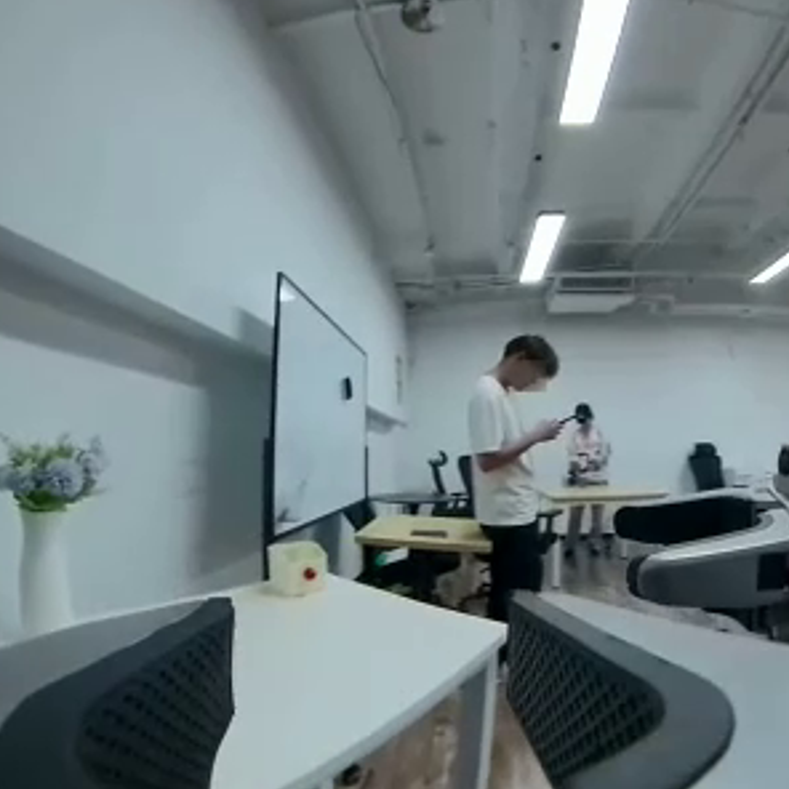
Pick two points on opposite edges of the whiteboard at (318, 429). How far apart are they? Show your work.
Physical size ~ 93.0 cm
Opposite edges: (318, 307), (318, 518)
Size in the image = 518 - 307 = 211 px
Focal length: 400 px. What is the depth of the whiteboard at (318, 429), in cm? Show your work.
Depth = focal length * physical size / size in the image = 400 * 93.0 / 211 = 176.3 cm
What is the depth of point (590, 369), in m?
4.974
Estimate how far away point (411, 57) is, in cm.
208.5
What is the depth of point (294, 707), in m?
0.464
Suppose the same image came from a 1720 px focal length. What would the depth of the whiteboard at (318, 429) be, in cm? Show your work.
Depth = focal length * physical size / size in the image = 1720 * 93.0 / 211 = 758.1 cm
